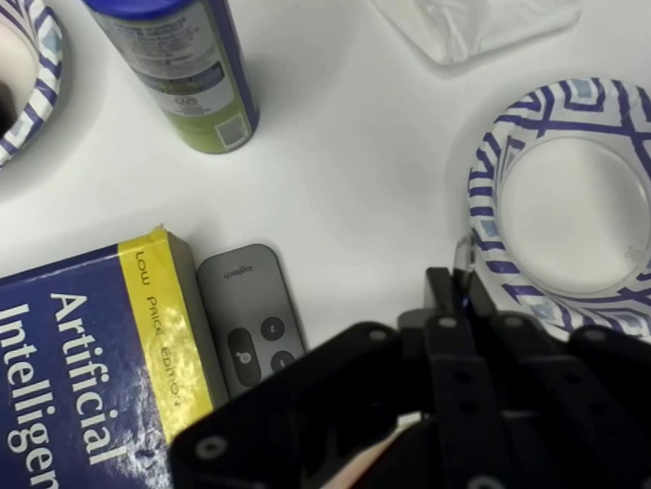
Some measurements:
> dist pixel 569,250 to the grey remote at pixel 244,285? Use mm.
195 millimetres
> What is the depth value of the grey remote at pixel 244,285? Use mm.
287 millimetres
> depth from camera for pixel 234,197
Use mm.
301 millimetres
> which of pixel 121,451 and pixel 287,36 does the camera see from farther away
pixel 287,36
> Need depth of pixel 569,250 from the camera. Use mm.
292 millimetres
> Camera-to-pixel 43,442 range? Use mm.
236 millimetres
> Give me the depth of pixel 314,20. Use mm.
321 millimetres
